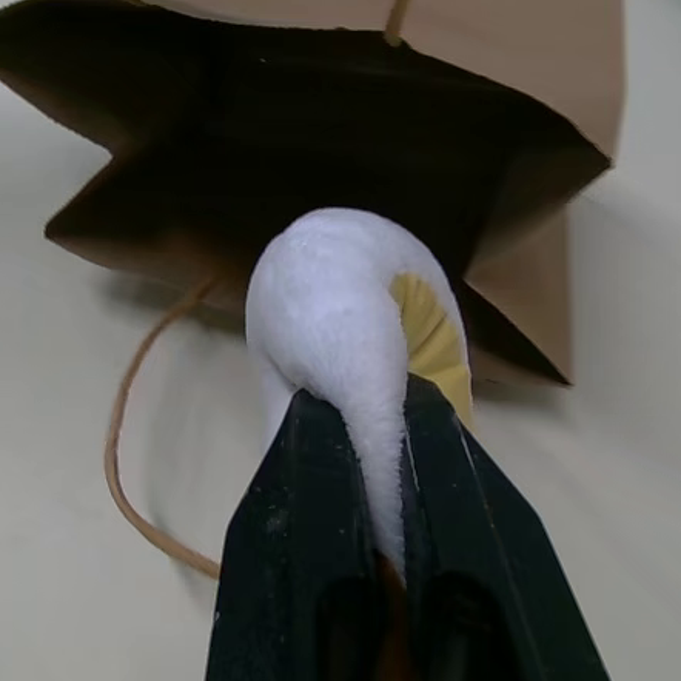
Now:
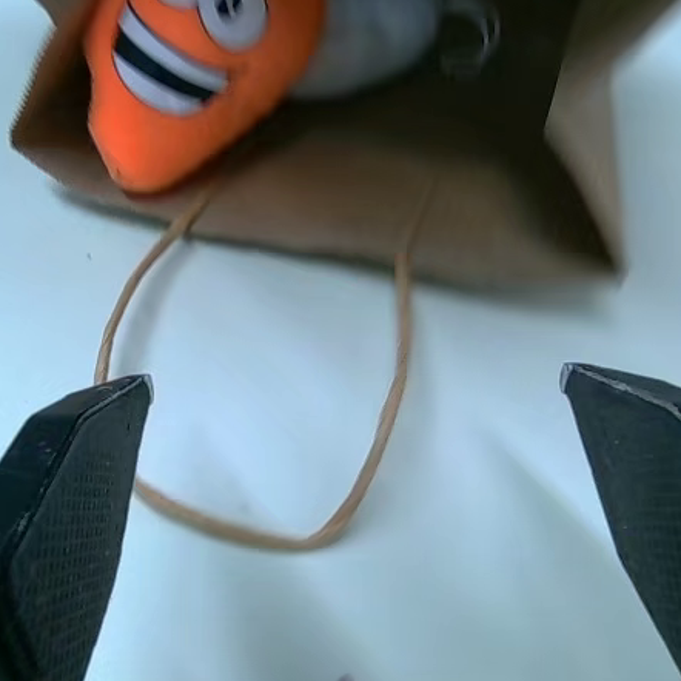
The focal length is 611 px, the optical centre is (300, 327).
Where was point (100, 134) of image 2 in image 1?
moved
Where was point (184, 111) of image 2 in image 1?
moved
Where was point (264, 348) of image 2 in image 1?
hidden
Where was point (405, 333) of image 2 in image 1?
hidden
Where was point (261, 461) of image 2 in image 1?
hidden
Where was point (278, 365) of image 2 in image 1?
hidden
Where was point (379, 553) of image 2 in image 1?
hidden
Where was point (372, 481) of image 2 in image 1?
hidden
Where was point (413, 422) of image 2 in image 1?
hidden
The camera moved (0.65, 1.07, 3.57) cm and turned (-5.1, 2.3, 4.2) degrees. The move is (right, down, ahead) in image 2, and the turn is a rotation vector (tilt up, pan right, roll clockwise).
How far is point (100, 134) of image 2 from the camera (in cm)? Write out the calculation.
In image 1: it moved, so can't triangulate
Estimated depth ≈ 18.9 cm
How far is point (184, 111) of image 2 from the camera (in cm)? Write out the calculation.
In image 1: it moved, so can't triangulate
Estimated depth ≈ 18.7 cm
